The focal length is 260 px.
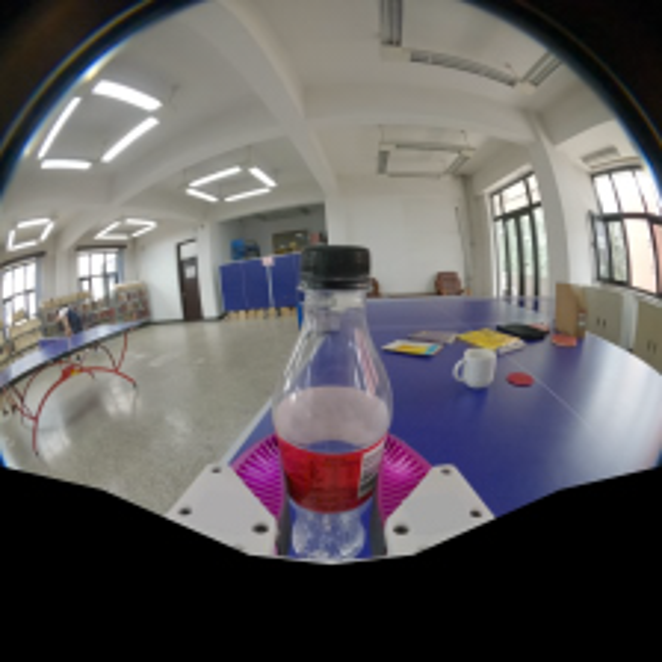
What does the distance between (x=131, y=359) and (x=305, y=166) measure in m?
5.52

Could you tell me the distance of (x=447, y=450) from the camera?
0.39m

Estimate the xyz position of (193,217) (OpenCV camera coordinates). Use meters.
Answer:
(-3.849, -3.152, 5.964)

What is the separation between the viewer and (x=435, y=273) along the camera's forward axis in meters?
6.33

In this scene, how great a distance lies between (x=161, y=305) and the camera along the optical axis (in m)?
7.73

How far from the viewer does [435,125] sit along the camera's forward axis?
234.5cm

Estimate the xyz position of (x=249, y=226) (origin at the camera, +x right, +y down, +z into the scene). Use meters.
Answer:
(-2.986, -3.803, 8.594)

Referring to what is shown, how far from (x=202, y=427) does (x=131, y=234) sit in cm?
813.6

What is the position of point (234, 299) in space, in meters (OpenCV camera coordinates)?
(-2.753, -0.861, 7.002)

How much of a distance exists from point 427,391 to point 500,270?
20.375 ft

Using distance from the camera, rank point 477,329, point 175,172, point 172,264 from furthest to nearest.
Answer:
point 172,264 → point 175,172 → point 477,329

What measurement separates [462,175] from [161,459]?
321.53 inches

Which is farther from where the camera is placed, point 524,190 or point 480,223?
point 480,223

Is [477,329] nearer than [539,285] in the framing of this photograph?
Yes

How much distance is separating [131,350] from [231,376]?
3623 millimetres

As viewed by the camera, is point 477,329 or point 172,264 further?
point 172,264

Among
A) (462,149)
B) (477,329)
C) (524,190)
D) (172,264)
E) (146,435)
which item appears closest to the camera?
(477,329)

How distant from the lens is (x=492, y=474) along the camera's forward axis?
300 millimetres

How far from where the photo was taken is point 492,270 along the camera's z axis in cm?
535.7

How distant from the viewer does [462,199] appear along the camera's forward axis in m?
5.72

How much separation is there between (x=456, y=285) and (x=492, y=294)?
0.97 meters

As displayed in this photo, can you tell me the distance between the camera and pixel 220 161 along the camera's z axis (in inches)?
155.27

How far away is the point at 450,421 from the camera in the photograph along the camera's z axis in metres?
0.48
